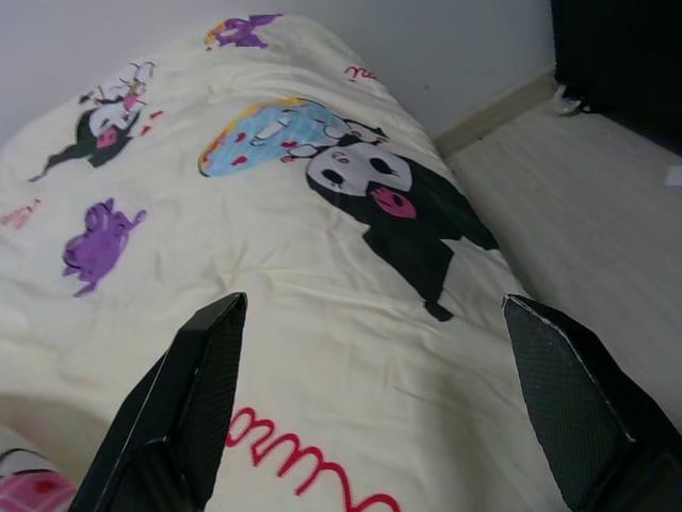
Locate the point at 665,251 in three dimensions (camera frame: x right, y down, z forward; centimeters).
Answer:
(58.5, 0.7, 77.6)

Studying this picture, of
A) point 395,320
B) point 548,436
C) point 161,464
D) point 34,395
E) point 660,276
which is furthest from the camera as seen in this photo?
point 660,276

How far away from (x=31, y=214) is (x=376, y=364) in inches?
21.64

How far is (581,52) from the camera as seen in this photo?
2.702ft

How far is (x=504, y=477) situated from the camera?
0.172m

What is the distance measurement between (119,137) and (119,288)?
330mm

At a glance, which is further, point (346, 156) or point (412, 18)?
point (412, 18)

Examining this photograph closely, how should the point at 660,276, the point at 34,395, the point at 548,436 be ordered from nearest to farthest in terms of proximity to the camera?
1. the point at 548,436
2. the point at 34,395
3. the point at 660,276

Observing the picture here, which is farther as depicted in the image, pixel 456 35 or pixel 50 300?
pixel 456 35

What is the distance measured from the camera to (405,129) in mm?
454

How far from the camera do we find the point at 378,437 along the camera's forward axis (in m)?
0.187

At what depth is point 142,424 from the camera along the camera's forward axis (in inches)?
2.65

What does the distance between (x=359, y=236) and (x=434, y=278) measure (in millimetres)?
57

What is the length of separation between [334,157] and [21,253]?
389 millimetres

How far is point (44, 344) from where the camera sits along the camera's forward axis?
35.2 cm

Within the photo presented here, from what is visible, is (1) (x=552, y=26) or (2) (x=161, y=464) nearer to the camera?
(2) (x=161, y=464)

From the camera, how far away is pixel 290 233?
290 mm

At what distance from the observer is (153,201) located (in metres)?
0.406

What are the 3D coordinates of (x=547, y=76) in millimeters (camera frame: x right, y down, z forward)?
(451, -376, 944)

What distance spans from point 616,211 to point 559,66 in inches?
12.86

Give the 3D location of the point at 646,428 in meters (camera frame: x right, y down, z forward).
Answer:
(0.047, 0.028, 0.066)

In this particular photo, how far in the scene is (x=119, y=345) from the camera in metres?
0.306
